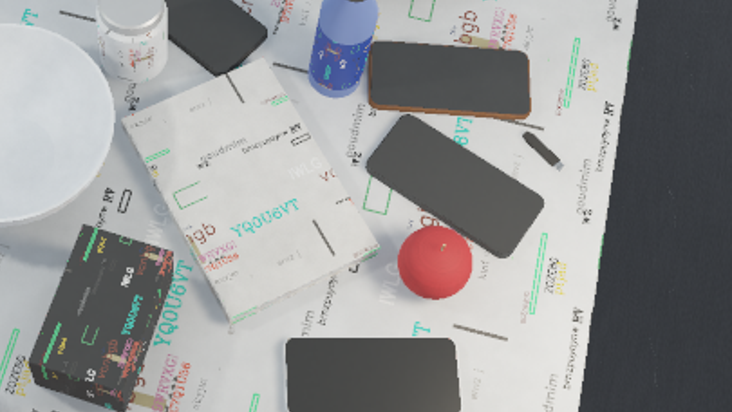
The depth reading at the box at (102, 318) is 97.1 centimetres.
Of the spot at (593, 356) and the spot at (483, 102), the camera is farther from the spot at (593, 356).
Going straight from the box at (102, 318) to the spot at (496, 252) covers 35.8 centimetres.
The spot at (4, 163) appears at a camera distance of 108.0 centimetres.
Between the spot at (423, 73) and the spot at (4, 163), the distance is 40.2 centimetres.
